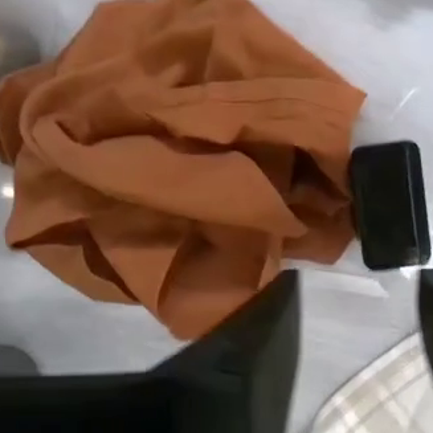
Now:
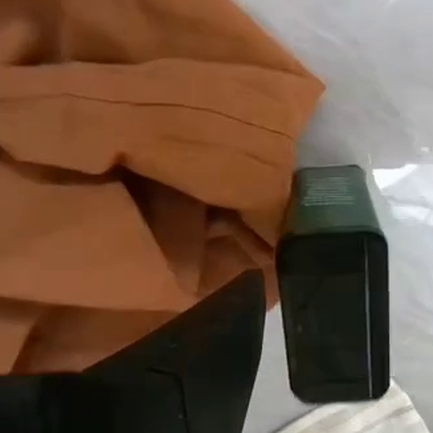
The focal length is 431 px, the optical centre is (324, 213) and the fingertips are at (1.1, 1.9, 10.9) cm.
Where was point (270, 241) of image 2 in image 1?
[338, 184]
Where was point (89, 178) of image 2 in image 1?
[219, 148]
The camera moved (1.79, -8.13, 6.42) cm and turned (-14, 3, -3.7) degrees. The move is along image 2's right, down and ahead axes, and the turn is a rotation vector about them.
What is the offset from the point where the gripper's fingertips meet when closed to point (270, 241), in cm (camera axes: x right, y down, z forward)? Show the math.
In image 1: (338, 184)
Lens distortion: small
Without the rotation = (338, 184) rotated by (14, -3, 3.7) degrees = (321, 75)
Parallax in y = 75 - 241 = -166 px
Pixels from centre = 75 - 213 = -138 px
Depth = (focal length * move down - pixels from centre * move ahead) / parallax = (431 * (-8.13) - (-138) * 6.42) / (-166) = (-3504.03 - (-885.96)) / (-166) = -2618.07 / (-166) = 15.8 cm
Right of the camera = (x - centre x) * depth / focal length = (270 - 324) * 15.8 / 431 = -2.0 cm
Down from the camera = (y - centre y) * depth / focal length = (241 - 213) * 15.8 / 431 = 1.0 cm
Offset = (right, down, depth) - fingertips = (-2.0, 1.0, 15.8) - (1.1, 1.9, 10.9) = (-3.1, -0.9, 4.9) cm
Between the fingers? no
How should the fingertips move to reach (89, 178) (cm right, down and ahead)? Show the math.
In image 1: (219, 148)
Lens distortion: small
Without the rotation = (219, 148) rotated by (14, -3, 3.7) degrees = (194, 24)
Parallax in y = 24 - 178 = -154 px
Pixels from centre = 24 - 213 = -189 px
Depth = (focal length * move down - pixels from centre * move ahead) / parallax = (431 * (-8.13) - (-189) * 6.42) / (-154) = (-3504.03 - (-1213.38)) / (-154) = -2290.65 / (-154) = 14.9 cm
Right of the camera = (x - centre x) * depth / focal length = (89 - 324) * 14.9 / 431 = -8.1 cm
Down from the camera = (y - centre y) * depth / focal length = (178 - 213) * 14.9 / 431 = -1.2 cm
Offset = (right, down, depth) - fingertips = (-8.1, -1.2, 14.9) - (1.1, 1.9, 10.9) = (-9.2, -3.1, 4.0) cm
Between the fingers? no
